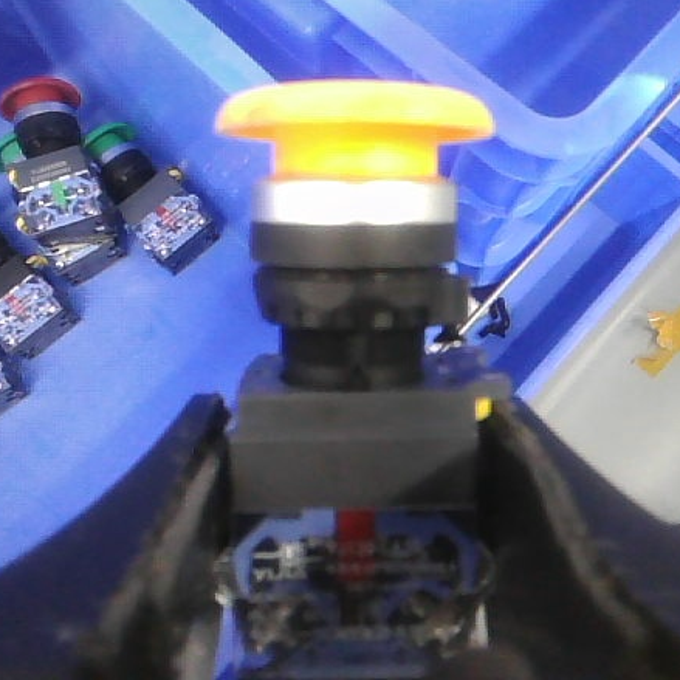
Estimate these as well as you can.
Moving the red-capped button at <34, 90> and the yellow-capped button at <352, 129> only sideways so that one eclipses the other as seen from the camera, which does the eclipsing, the yellow-capped button at <352, 129> or the red-capped button at <34, 90>?
Answer:
The yellow-capped button
If a sonar at the camera pinged, whose echo would come back first, the yellow-capped button at <352, 129> or the red-capped button at <34, 90>?
Answer:
The yellow-capped button
Using only one horizontal arrow key, which one, right or left, walks a crosshair from the red-capped button at <34, 90> onto the yellow-capped button at <352, 129>?
Answer:
Right
If this image were projected onto a thin translucent screen, which side of the red-capped button at <34, 90> would the yellow-capped button at <352, 129> seem to be on, right or left, to someone standing beside the projector?
Answer:
Right
